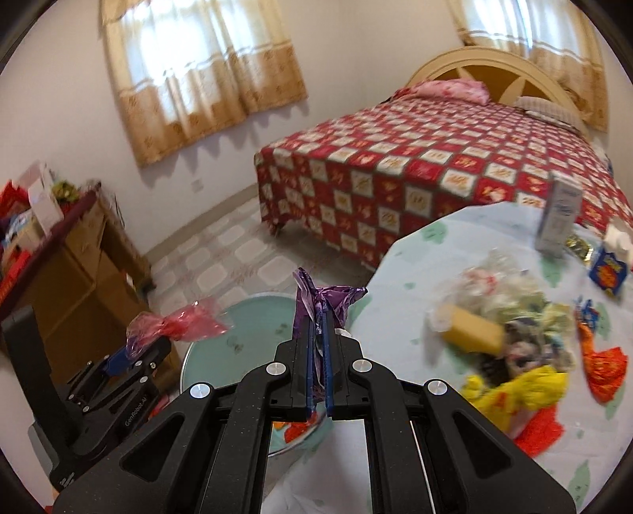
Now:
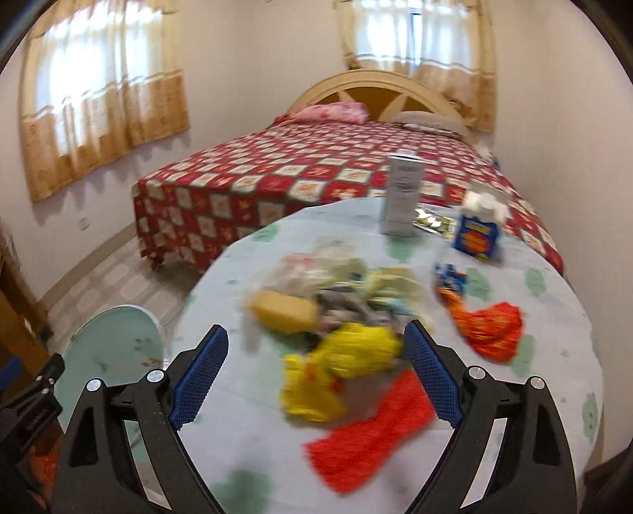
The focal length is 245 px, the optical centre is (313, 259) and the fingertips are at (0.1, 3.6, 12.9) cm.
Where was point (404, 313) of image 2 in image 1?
[562, 349]
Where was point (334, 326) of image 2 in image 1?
[521, 359]
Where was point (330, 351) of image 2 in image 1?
[527, 388]
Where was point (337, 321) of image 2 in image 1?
[524, 353]
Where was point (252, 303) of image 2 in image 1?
[441, 317]
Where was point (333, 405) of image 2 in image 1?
[503, 425]
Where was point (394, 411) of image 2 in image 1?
[536, 434]
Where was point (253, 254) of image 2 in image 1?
[425, 256]
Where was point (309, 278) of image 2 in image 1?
[496, 302]
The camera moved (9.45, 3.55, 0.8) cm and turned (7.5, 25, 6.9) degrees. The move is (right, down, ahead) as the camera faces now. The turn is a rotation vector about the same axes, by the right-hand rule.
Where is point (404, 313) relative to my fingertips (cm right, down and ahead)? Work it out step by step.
Same point in image 1: (562, 349)
Lens distortion: too large to triangulate
Depth by eye ≈ 20.1 cm
Right of the camera ≈ 8.0 cm
Down from the camera ≈ 4.8 cm
Offset = (right, down, depth) - fingertips = (8.0, 4.8, 20.1) - (0.1, 3.6, 12.9) = (7.9, 1.2, 7.2) cm
Between the fingers? no
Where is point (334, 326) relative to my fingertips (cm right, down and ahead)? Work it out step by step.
Same point in image 1: (521, 359)
Lens distortion: too large to triangulate
Depth by eye ≈ 17.8 cm
Right of the camera ≈ 1.6 cm
Down from the camera ≈ 5.0 cm
Offset = (right, down, depth) - fingertips = (1.6, 5.0, 17.8) - (0.1, 3.6, 12.9) = (1.5, 1.4, 4.9) cm
Between the fingers? no
